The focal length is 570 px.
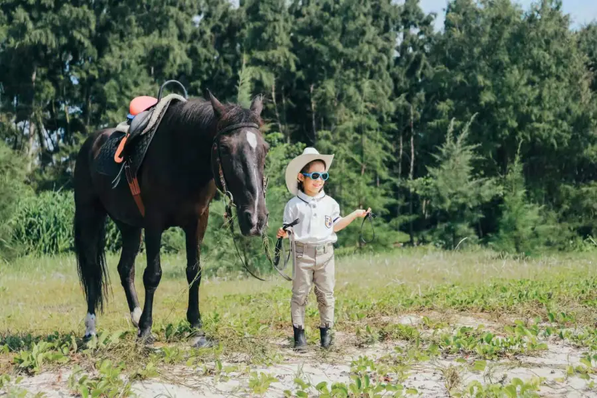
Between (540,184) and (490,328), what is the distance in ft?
64.9

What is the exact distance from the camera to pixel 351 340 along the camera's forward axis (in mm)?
5305

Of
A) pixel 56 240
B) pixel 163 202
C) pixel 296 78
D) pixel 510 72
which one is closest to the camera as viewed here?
pixel 163 202

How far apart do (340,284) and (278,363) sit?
521 cm

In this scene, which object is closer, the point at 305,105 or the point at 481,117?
the point at 481,117

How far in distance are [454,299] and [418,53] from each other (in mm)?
25991

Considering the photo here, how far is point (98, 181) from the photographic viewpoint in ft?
18.7

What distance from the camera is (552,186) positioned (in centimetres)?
2372

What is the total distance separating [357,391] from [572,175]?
23261mm

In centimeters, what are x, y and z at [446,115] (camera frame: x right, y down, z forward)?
(659, -371, 2523)

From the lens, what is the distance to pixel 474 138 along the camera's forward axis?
23.8m

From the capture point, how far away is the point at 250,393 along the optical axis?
3754 millimetres

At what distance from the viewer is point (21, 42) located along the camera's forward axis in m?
23.6

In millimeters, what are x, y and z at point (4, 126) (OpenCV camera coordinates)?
(-13273, -3277, 25516)

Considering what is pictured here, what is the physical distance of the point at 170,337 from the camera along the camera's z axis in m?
5.31

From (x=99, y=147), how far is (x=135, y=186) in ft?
4.18

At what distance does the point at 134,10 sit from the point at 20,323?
2294cm

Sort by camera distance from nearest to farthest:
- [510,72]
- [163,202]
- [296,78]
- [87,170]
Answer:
[163,202], [87,170], [510,72], [296,78]

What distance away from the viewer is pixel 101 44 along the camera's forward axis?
26.6 metres

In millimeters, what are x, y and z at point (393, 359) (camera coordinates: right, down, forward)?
(767, 1300, 4590)

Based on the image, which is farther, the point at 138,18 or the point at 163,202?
the point at 138,18

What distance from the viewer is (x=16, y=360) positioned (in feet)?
14.1

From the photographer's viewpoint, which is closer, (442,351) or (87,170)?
(442,351)
